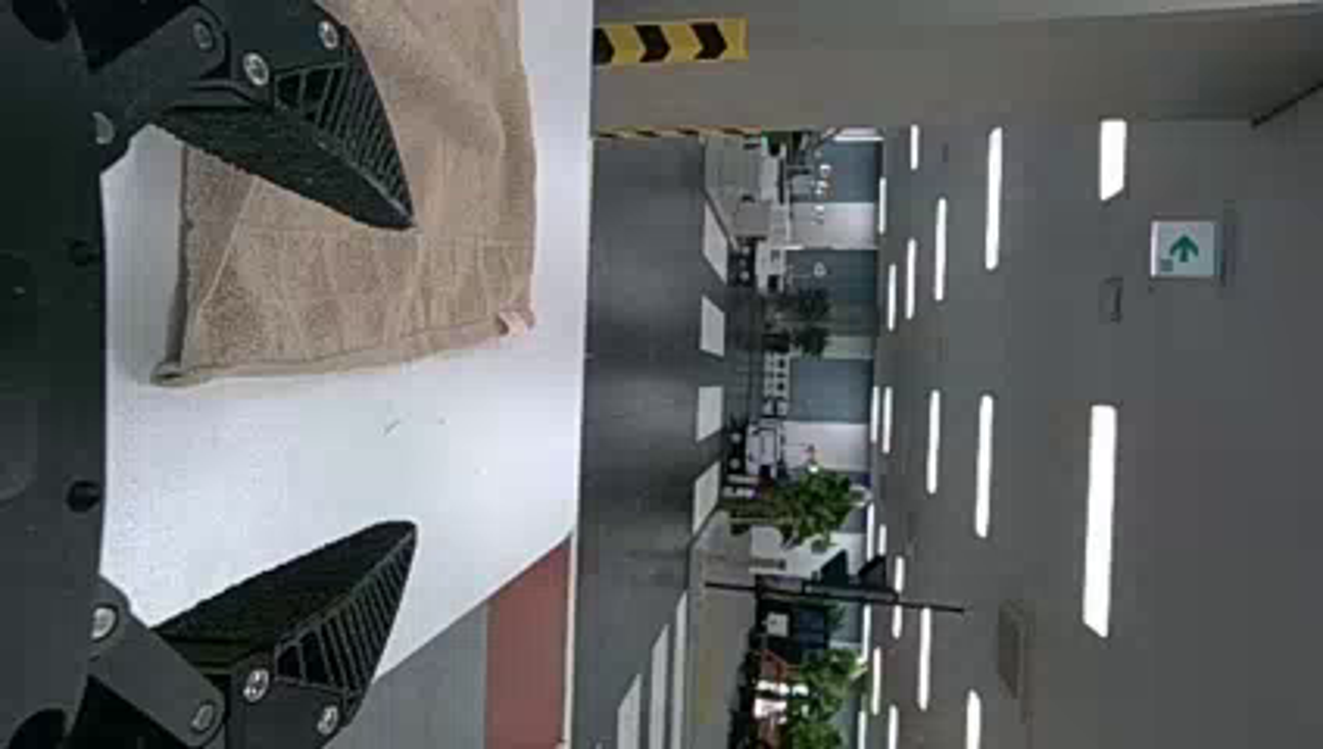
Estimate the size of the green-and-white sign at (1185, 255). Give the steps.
True size: about 21.6 cm
Endpoints: (1185, 223), (1185, 276)
Apparent size = 276 - 223 = 53 px
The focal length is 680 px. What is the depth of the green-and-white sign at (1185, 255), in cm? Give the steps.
Depth = focal length * true size / apparent size = 680 * 21.6 / 53 = 277.1 cm
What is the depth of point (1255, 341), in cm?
254.2
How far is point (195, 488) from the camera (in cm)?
26.4
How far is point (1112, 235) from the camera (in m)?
3.77
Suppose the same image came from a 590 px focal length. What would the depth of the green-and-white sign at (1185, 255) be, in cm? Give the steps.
Depth = focal length * true size / apparent size = 590 * 21.6 / 53 = 240.5 cm
